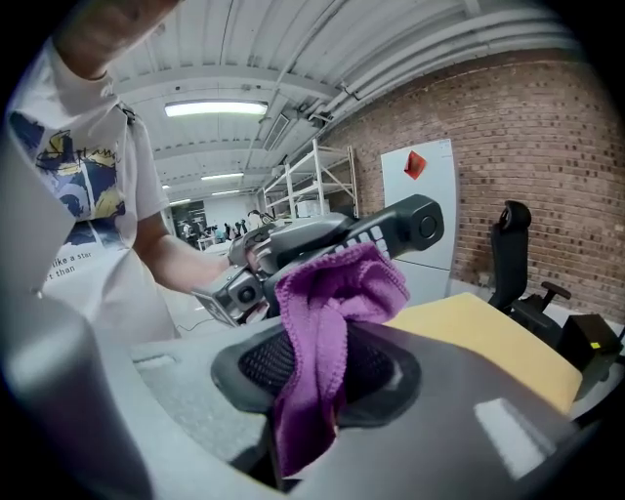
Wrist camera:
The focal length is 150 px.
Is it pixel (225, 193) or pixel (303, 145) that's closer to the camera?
pixel (303, 145)
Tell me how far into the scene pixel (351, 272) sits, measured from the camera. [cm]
10
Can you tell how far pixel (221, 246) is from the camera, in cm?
218
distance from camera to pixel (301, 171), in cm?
234
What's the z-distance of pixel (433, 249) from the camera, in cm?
83
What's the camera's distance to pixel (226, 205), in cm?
486
